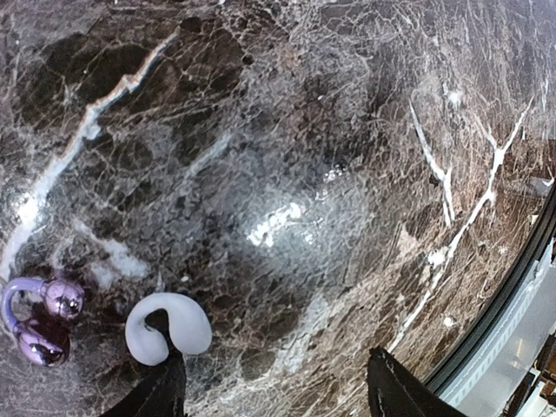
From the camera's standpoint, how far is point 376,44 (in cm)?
10.1

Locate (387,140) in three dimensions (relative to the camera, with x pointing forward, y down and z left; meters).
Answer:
(0.112, -0.028, -0.047)

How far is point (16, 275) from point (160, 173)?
0.190 feet

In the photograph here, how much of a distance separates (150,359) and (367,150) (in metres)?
0.105

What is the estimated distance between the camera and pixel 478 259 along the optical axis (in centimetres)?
16.6

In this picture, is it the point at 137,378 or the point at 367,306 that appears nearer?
the point at 137,378

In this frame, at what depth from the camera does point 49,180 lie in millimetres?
68

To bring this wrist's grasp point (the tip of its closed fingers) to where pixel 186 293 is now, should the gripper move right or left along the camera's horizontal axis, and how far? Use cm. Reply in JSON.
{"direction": "left", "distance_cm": 3.0}

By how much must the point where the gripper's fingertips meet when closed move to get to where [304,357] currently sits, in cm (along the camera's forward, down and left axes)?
(2.5, 1.0, -1.2)

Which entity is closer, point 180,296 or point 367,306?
point 180,296

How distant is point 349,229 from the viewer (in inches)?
4.42

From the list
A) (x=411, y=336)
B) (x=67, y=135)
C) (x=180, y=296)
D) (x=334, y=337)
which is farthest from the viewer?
(x=411, y=336)

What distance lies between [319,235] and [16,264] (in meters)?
0.103

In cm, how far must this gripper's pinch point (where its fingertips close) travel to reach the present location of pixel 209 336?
2.6

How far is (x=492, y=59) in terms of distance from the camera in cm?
13.8

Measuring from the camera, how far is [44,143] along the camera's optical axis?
65 mm

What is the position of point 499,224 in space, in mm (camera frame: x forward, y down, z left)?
(172, 11, -167)

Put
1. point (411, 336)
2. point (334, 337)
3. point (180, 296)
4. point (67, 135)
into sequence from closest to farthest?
point (67, 135) → point (180, 296) → point (334, 337) → point (411, 336)

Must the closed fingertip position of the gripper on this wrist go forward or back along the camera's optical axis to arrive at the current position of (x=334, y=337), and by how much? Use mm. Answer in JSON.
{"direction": "forward", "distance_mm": 29}

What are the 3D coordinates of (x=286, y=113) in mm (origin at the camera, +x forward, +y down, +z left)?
(93, -31, -5)

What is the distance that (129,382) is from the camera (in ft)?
0.291

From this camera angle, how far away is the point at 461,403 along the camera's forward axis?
9.16 inches

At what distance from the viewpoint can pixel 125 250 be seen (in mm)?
81

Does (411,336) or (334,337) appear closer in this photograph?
(334,337)

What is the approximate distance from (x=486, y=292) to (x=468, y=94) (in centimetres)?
15.1

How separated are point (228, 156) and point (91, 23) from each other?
0.195 feet
